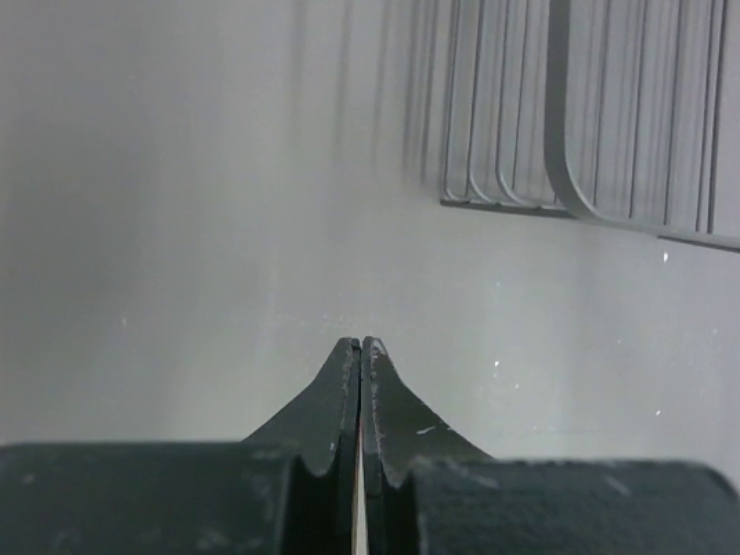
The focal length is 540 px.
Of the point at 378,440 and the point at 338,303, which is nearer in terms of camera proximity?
the point at 378,440

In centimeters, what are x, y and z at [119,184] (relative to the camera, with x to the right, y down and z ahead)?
(-10.3, -3.8, 21.8)

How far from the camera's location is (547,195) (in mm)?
320

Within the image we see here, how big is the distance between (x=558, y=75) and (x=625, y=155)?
0.660ft

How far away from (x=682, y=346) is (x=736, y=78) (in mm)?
198

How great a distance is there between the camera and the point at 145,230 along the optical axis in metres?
0.22

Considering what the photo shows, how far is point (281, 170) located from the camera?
0.25m

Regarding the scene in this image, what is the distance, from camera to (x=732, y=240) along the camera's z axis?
40.1 centimetres

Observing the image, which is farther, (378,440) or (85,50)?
(85,50)

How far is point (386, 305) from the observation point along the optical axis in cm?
27.6

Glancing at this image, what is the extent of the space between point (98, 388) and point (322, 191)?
130 millimetres

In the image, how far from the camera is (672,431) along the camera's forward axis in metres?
0.38

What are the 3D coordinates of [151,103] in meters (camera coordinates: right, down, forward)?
(-0.091, -0.073, 0.223)

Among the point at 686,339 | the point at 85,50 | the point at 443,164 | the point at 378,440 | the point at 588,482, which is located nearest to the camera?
the point at 588,482

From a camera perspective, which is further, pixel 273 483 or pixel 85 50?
pixel 85 50

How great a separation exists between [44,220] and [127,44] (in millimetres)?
79

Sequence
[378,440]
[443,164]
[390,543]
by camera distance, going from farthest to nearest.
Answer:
1. [443,164]
2. [378,440]
3. [390,543]

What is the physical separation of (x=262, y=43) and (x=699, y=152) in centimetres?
31.1

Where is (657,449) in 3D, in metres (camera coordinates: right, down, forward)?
(0.199, 0.119, 0.375)

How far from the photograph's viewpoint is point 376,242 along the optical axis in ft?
0.89

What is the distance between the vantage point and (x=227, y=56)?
23.5 centimetres

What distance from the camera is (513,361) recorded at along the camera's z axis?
12.35 inches

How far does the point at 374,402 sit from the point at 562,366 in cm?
26.3
